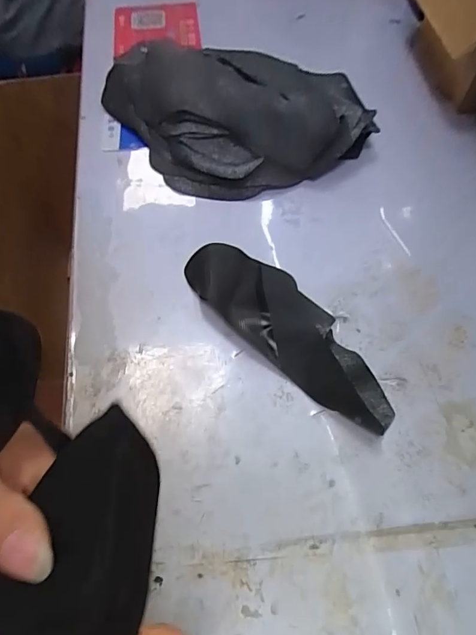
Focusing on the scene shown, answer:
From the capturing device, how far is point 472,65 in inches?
20.51

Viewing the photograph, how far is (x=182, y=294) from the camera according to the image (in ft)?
1.33

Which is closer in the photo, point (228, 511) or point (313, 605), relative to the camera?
point (313, 605)

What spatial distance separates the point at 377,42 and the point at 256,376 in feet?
1.85

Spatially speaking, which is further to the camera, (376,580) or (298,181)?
(298,181)

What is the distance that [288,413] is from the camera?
34.1 centimetres

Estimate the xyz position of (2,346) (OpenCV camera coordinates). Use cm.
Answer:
(-9.6, 1.4, 16.6)

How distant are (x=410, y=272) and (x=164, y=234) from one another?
0.25 m

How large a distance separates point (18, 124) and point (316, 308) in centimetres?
101.4

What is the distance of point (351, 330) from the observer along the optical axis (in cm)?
38.8

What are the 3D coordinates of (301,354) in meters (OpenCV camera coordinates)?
(0.053, 0.037, 0.358)

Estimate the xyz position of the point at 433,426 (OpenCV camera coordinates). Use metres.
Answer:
(0.155, 0.092, 0.337)

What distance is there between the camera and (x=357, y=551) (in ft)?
0.92

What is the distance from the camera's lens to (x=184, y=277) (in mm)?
420

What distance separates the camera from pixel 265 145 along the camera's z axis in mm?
485

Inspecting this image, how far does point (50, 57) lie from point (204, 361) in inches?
48.56

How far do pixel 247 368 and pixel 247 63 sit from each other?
0.39m

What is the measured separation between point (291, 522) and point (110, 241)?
323 millimetres

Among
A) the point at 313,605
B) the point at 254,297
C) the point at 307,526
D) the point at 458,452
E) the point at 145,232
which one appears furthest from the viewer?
the point at 145,232

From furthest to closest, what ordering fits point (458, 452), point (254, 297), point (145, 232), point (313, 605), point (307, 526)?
point (145, 232), point (254, 297), point (458, 452), point (307, 526), point (313, 605)

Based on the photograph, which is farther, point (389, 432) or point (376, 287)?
point (376, 287)

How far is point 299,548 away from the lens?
27.9 cm

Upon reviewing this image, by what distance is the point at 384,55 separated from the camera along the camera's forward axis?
2.216 feet
